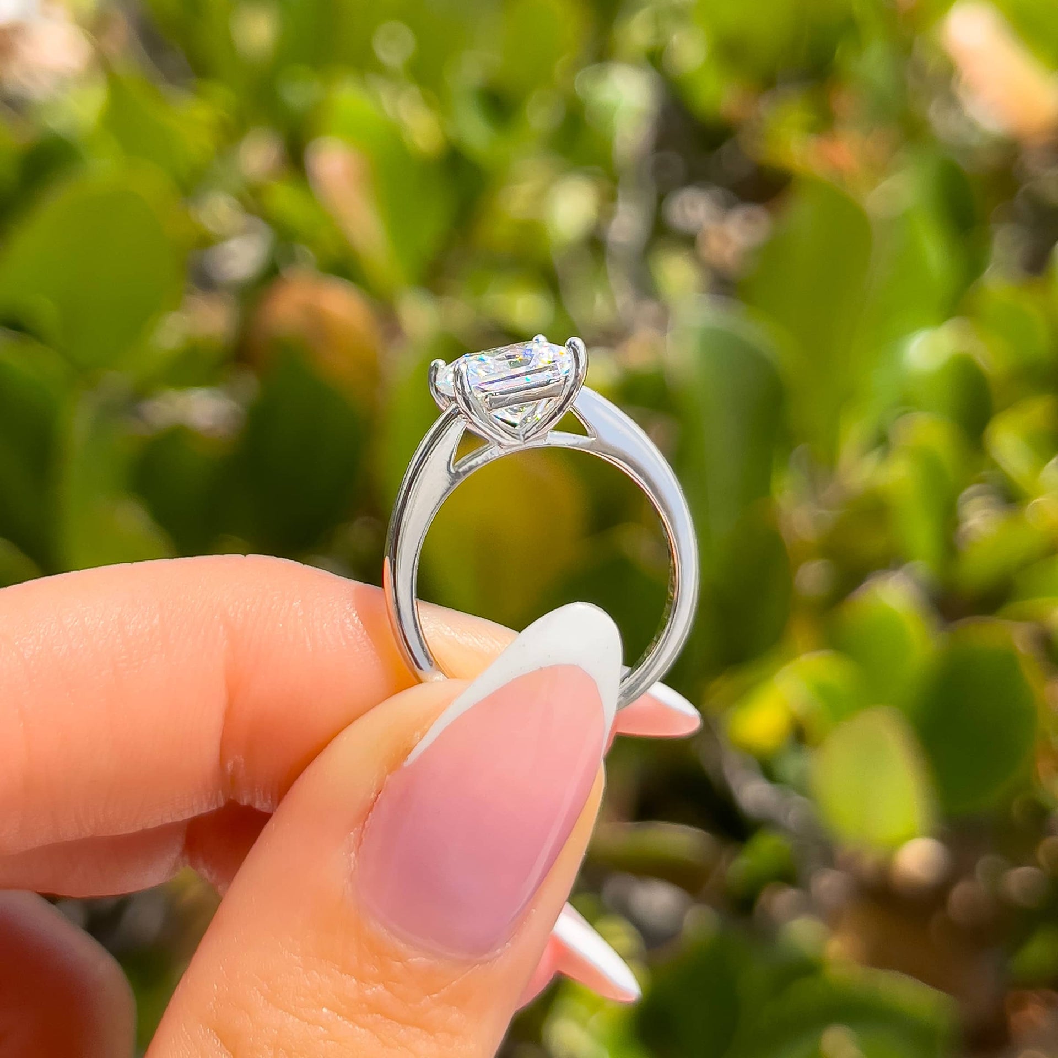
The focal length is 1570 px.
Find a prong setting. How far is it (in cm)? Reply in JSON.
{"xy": [512, 387], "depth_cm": 9.9}
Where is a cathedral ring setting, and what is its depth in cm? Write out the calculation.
Pixel: (513, 426)
Edges: (431, 385), (691, 623)
Apparent span = √((691 - 431)² + (623 - 385)²) = 352 px
True span ≈ 2.4 cm
Depth = focal length × true span / apparent span = 1570 × 2.4 / 352 = 10.7 cm
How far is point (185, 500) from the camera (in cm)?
12.7
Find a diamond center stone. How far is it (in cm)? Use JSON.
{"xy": [513, 380], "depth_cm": 9.9}
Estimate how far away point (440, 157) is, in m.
0.15
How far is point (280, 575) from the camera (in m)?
0.12
